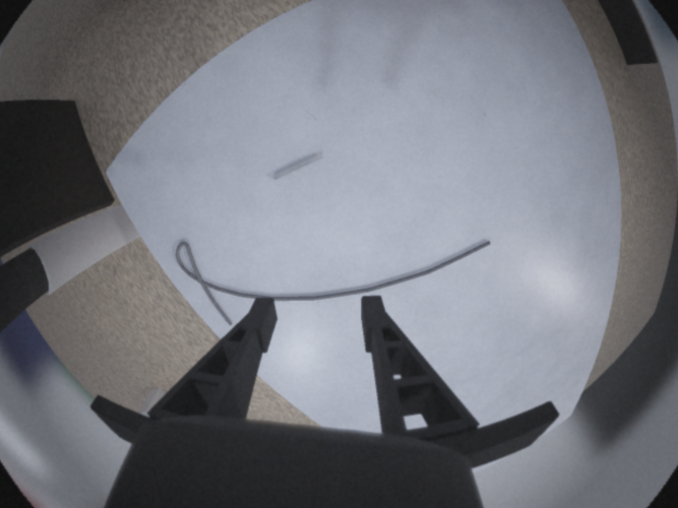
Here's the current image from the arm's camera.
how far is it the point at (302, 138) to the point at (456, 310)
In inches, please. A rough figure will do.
Best guess: 8 inches.

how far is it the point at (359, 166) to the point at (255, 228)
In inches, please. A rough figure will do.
Best guess: 4 inches.

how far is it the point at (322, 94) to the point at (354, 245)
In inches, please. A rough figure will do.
Best guess: 5 inches.

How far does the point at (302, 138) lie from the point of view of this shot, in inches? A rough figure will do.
Roughly 7 inches from the viewpoint.

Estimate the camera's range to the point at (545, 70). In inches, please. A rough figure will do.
It's 5 inches away.

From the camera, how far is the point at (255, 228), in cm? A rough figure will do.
Looks like 19 centimeters.

